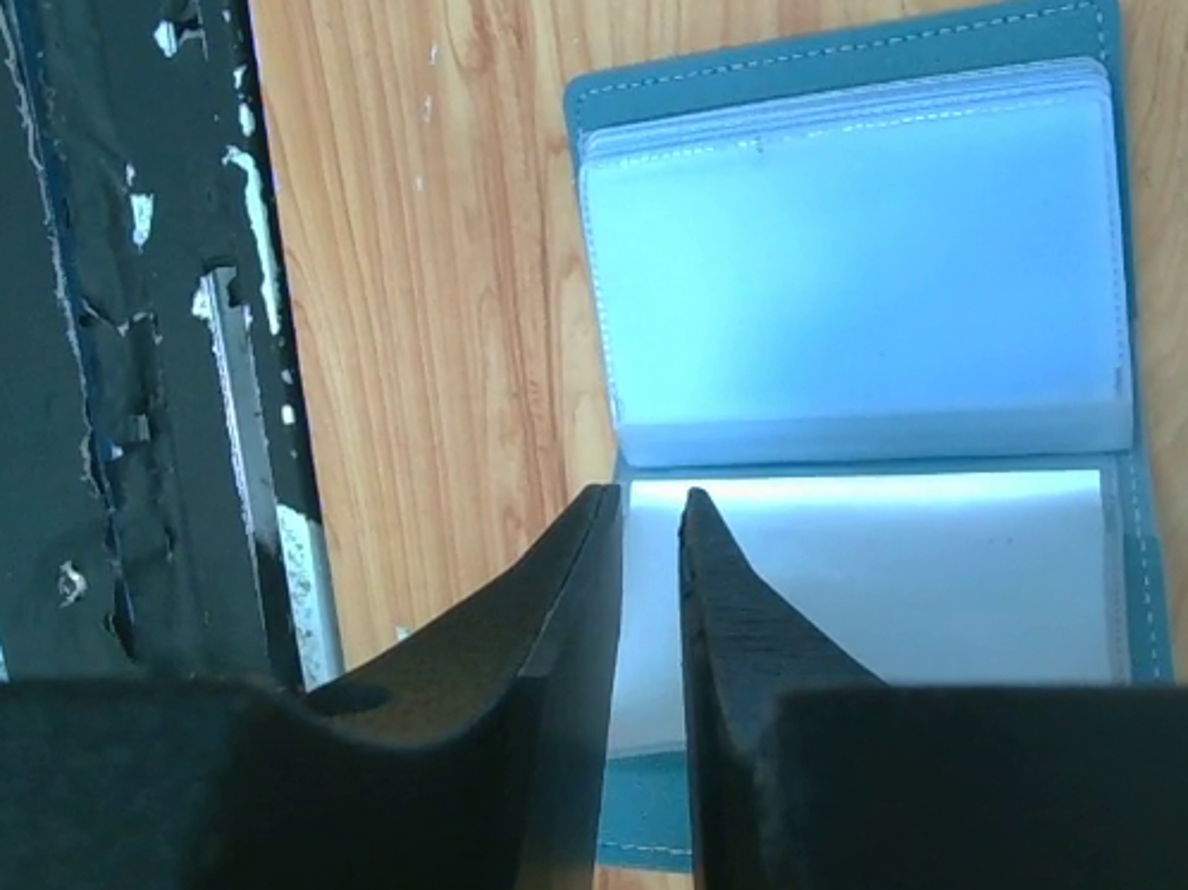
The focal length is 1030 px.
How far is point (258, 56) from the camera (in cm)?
23.2
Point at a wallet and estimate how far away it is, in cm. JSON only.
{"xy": [852, 184], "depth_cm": 18.2}
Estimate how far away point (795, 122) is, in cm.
18.4
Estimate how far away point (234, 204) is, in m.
0.243
